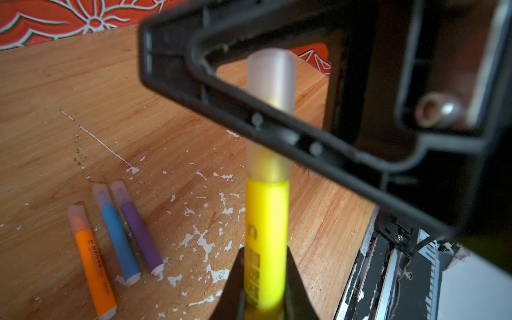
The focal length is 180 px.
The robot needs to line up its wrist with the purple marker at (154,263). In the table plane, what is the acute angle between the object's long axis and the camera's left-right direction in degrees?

50 degrees

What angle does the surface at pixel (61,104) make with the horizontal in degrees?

0 degrees

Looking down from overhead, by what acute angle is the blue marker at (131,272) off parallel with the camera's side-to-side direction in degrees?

52 degrees

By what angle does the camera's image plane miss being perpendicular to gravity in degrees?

34 degrees

